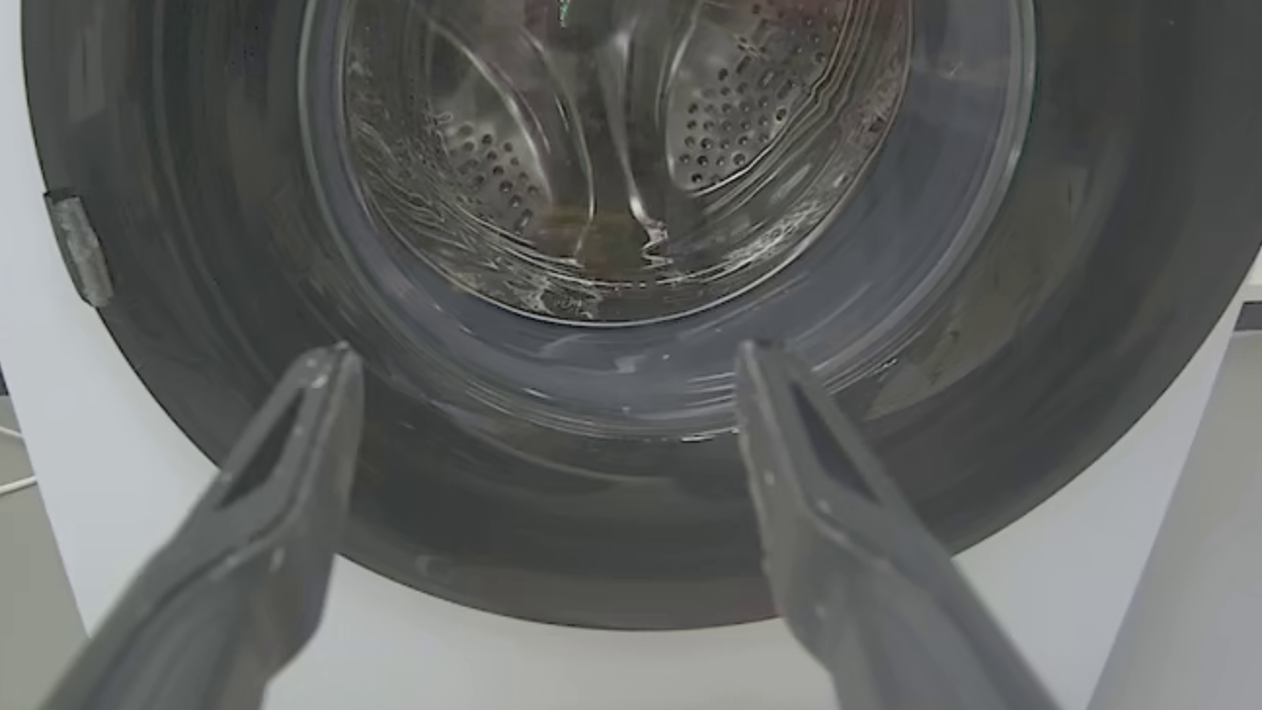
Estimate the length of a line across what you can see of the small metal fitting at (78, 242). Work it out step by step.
Actual size: about 4.9 cm
Endpoints: (58, 192), (104, 308)
Apparent size = sqrt((104 - 58)^2 + (308 - 192)^2) = 125 px
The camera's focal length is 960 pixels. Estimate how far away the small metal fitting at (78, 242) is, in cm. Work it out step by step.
Depth = focal length * actual size / apparent size = 960 * 4.9 / 125 = 37.6 cm
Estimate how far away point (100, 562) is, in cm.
50.5
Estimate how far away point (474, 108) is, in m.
0.448
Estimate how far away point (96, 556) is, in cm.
50.3
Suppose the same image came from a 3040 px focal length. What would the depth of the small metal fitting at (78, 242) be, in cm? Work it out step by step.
Depth = focal length * actual size / apparent size = 3040 * 4.9 / 125 = 119.2 cm
